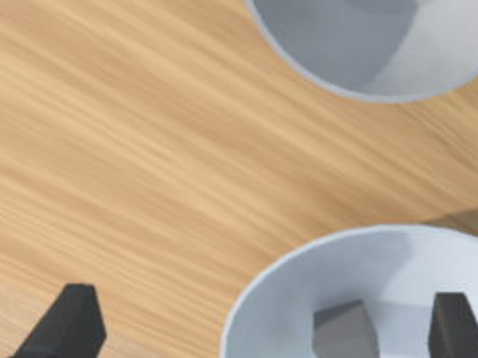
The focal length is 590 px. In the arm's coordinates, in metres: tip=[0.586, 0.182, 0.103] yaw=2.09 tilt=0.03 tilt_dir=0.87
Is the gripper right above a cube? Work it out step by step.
Cube: pixel (346, 342)
Where the gripper would land: (294, 97)
Error right in the picture ≈ 0.029 m
Error up in the picture ≈ -0.128 m
Picture right, in the arm's axes = (cos(yaw), sin(yaw)) = (cos(2.09), sin(2.09)) = (-0.496, 0.868)
Picture up, in the arm's axes = (-sin(yaw), cos(yaw)) = (-0.868, -0.496)
Move = error right × picture right + error up × picture up = 0.029 × (-0.496, 0.868) + (-0.128) × (-0.868, -0.496) = (0.097, 0.089) m
Goal = tip + move = (0.586, 0.182) + (0.097, 0.089) = (0.683, 0.271) m
Length of the move = √(0.097² + 0.089²) = 0.132 m
Lined up (within 0.02 m)? 0.132 ≥ 0.02, so no
